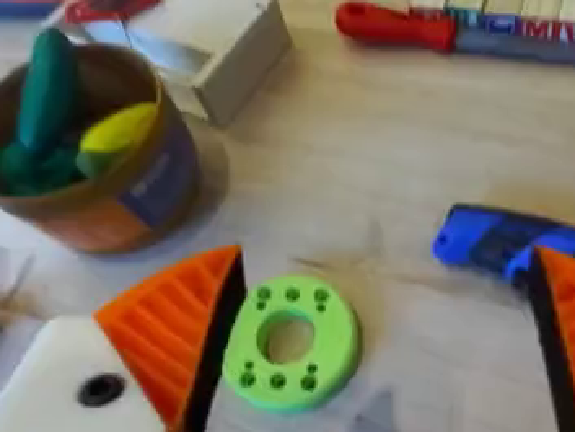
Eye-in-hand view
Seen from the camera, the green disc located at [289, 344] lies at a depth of 39.0 centimeters.
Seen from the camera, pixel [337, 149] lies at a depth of 47.0 centimeters.
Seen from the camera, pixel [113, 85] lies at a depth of 46.1 centimeters.
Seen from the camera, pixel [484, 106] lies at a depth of 45.5 centimeters.
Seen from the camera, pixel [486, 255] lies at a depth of 36.1 centimeters.
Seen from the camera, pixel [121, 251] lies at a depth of 45.5 centimeters.
